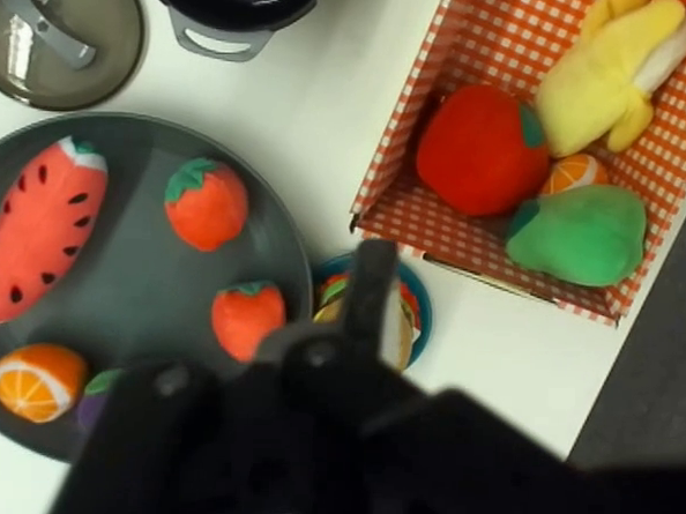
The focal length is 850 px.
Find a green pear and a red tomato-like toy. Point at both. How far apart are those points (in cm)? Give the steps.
Green pear: at (587, 235), depth ≈ 48.6 cm
Red tomato-like toy: at (475, 148), depth ≈ 50.5 cm
Offset across the image ≈ 8.1 cm
Depth offset = 50.5 - 48.6 = 1.9 cm
Straight-line distance = √(offset across the image² + depth offset²) = √(8.1² + 1.9²) = 8.3 cm
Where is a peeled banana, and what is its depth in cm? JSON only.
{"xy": [598, 82], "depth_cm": 52.2}
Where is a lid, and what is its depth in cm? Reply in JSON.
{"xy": [52, 19], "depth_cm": 53.2}
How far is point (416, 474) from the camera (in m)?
0.087
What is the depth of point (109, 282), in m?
0.573
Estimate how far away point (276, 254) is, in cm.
57.4
